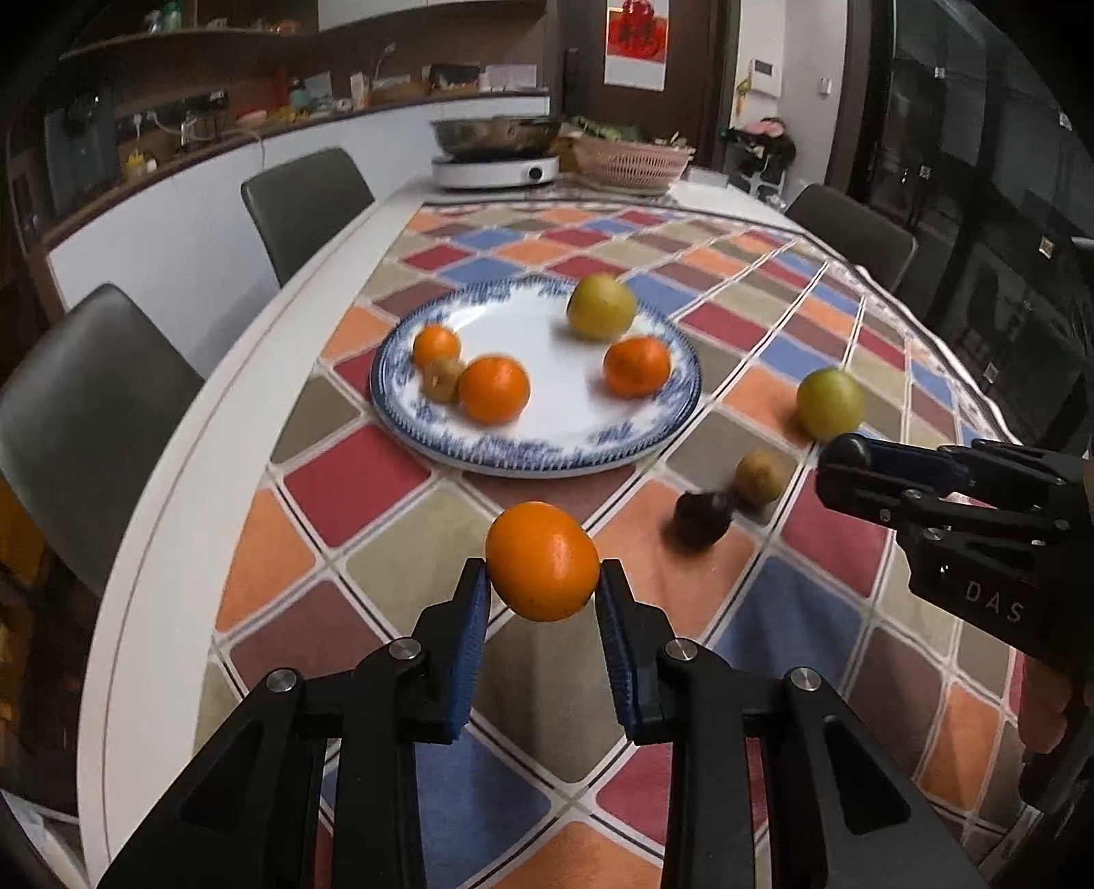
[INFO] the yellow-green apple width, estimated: 5cm
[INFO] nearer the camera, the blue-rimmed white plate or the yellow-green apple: the blue-rimmed white plate
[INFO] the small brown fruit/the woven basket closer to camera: the small brown fruit
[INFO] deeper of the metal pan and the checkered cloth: the metal pan
